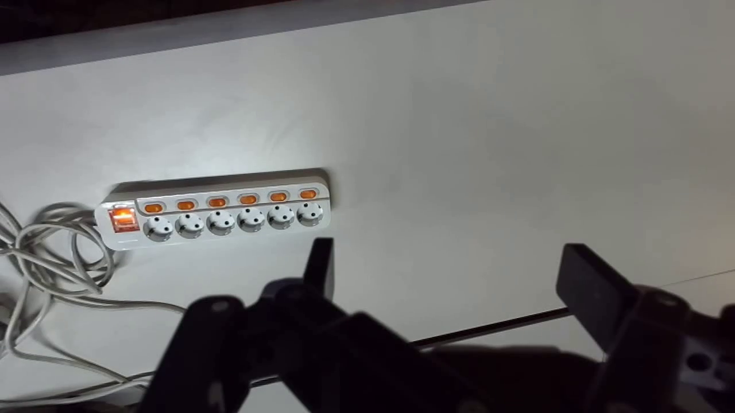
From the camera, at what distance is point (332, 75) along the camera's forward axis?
1.901 ft

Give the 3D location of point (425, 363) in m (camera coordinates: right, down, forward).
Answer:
(0.011, 0.030, 0.082)

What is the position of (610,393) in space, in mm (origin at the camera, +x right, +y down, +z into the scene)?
(42, 32, 73)

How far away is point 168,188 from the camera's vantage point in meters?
0.596

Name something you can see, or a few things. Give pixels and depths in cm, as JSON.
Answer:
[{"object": "adapter", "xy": [212, 210], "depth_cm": 59.2}, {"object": "worktop", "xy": [460, 161], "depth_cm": 66.6}]

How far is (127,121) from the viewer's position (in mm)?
560

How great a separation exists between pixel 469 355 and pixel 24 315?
0.771 meters

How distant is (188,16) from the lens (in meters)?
0.539

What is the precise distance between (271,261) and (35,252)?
13.01 inches

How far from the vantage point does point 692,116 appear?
2.313 ft

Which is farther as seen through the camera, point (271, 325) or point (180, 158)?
point (180, 158)

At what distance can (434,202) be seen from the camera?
0.689 m

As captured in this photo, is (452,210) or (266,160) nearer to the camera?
(266,160)

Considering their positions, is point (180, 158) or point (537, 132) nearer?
point (180, 158)

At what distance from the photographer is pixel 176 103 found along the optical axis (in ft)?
1.840

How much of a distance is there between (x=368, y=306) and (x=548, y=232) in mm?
347

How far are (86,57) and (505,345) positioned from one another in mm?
840

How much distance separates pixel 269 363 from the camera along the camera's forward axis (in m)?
0.116
